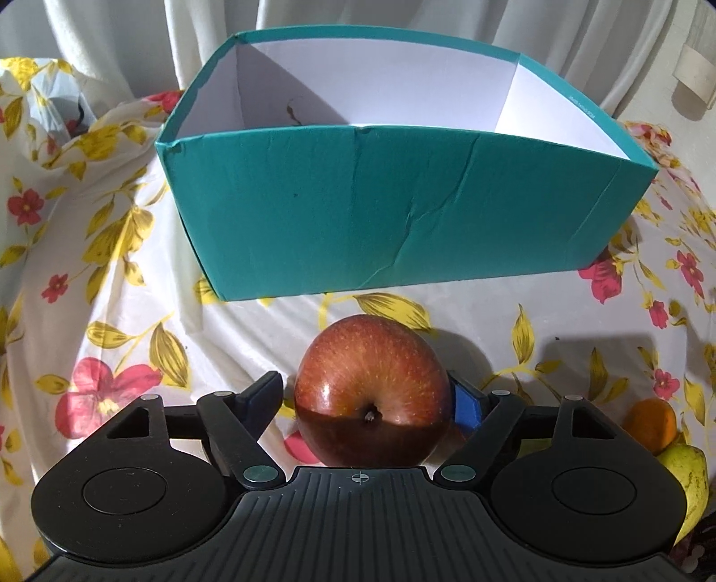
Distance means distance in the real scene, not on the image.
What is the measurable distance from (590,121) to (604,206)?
0.099 m

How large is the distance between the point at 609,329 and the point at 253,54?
366 mm

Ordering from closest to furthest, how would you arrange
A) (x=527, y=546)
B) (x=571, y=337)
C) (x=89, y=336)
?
1. (x=527, y=546)
2. (x=89, y=336)
3. (x=571, y=337)

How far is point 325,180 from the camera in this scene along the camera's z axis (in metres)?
0.124

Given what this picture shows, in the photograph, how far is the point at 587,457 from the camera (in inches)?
2.23

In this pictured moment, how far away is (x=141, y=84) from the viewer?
0.306 m

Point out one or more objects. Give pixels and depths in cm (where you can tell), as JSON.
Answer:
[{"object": "yellow-green fruit", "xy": [687, 475]}, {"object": "flowered cloth", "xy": [134, 313], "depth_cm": 17.7}, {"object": "red apple", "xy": [372, 390], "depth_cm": 11.1}, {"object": "teal box", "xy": [381, 214], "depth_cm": 14.5}]

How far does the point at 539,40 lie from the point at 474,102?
25.7cm

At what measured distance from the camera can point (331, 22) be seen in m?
0.306

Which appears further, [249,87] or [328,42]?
[249,87]

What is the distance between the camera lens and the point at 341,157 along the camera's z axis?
4.57 inches

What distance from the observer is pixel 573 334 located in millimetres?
193

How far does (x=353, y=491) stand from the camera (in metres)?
0.056

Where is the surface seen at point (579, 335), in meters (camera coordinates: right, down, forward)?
(0.152, 0.027, 0.192)

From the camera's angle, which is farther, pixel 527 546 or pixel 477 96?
pixel 477 96

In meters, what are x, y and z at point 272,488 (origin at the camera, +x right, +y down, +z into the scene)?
(-0.017, 0.038, 0.057)

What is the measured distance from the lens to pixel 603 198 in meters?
0.156

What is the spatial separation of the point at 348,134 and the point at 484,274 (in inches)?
5.35
